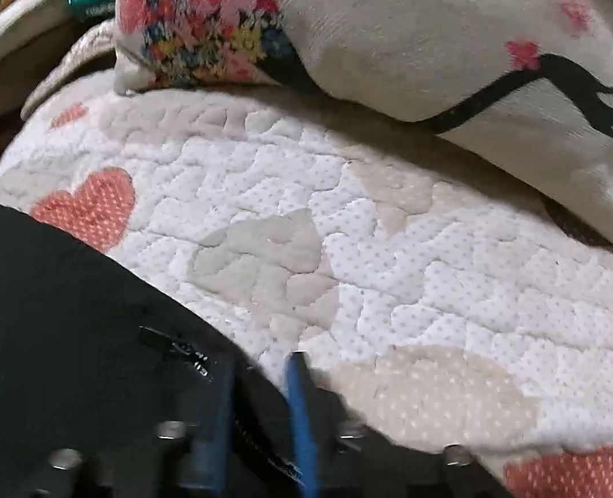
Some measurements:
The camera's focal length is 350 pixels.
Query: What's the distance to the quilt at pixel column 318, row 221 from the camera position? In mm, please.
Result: 166 millimetres from the camera.
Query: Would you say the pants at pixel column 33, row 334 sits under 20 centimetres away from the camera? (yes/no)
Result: yes
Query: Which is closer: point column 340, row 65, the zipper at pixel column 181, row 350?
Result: The nearer one is the zipper at pixel column 181, row 350.
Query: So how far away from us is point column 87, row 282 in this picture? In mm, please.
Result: About 143 millimetres from the camera.
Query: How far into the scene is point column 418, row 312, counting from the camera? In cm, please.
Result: It's about 14.2 centimetres away.
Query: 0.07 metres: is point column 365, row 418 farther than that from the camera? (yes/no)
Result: yes
